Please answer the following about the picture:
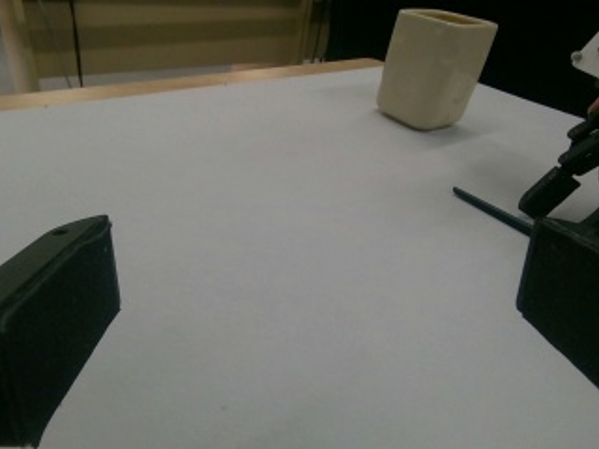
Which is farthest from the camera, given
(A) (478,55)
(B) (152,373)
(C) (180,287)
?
(A) (478,55)

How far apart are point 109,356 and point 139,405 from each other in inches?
1.13

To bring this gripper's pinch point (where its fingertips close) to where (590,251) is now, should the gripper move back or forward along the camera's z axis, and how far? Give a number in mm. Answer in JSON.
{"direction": "back", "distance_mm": 32}

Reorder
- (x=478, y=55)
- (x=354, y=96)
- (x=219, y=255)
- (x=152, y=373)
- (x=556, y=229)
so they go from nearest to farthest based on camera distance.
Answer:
(x=556, y=229) → (x=152, y=373) → (x=219, y=255) → (x=478, y=55) → (x=354, y=96)

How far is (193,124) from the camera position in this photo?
0.386 metres

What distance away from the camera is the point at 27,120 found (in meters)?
0.341

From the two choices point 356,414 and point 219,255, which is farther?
point 219,255

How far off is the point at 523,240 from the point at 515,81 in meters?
0.850

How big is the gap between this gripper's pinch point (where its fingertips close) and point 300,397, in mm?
98

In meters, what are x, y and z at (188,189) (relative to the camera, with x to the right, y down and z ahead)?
(-0.082, -0.025, 0.294)

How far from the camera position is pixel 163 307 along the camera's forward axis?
203mm

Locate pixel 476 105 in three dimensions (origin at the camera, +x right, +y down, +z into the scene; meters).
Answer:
(0.234, -0.158, 0.552)

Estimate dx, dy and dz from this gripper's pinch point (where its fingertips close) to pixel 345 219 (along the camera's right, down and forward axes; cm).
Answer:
(2.9, -0.5, 18.2)

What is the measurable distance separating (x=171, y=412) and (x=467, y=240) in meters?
0.226

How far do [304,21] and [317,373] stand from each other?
1974mm

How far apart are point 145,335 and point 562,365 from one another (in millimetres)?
211

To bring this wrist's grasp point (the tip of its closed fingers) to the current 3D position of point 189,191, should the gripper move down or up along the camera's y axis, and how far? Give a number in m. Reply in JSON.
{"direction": "up", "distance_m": 0.026}

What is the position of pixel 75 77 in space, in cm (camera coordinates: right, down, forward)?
(-81.2, -53.3, 141.9)

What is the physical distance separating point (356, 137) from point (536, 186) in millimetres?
166

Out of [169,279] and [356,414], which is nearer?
[356,414]

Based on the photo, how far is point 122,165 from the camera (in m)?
0.306

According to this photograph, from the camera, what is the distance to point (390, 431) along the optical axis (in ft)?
0.565

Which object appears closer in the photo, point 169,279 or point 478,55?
point 169,279

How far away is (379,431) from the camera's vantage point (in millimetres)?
171

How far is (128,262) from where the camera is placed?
8.84 inches

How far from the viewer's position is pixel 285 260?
9.75 inches

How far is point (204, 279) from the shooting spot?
0.735 ft
